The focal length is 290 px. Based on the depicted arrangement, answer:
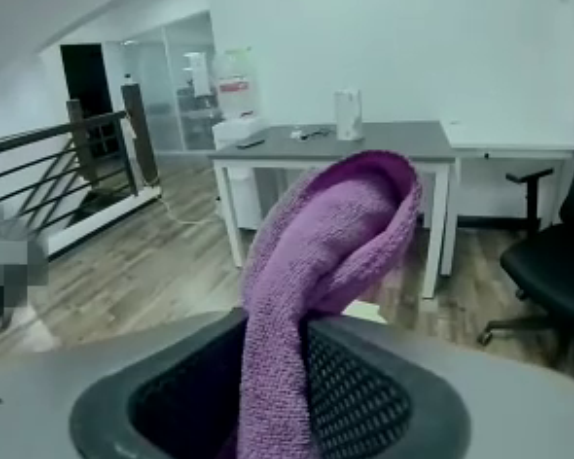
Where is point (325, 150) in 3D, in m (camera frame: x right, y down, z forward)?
(0.185, -0.364, 1.336)

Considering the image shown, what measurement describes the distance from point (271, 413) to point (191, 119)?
13.182 feet

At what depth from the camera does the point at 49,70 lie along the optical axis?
10.904 ft

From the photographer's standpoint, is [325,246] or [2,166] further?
[2,166]

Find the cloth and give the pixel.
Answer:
[290, 323]

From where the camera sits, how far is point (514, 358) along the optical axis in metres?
1.037

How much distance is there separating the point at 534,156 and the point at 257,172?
5.358 ft

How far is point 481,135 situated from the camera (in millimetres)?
1276

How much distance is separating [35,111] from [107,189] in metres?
2.204

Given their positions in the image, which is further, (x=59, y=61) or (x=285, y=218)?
(x=59, y=61)

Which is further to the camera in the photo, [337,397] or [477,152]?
[477,152]

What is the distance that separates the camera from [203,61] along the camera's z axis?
3.149 m

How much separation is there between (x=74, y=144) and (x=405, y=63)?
3649mm

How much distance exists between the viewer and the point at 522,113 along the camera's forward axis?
1.386 meters

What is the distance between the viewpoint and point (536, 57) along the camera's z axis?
1201 mm

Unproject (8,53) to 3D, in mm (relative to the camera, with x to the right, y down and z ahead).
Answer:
(-4218, -2424, 2838)

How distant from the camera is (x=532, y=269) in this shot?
86.3cm

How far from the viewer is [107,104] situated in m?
4.144
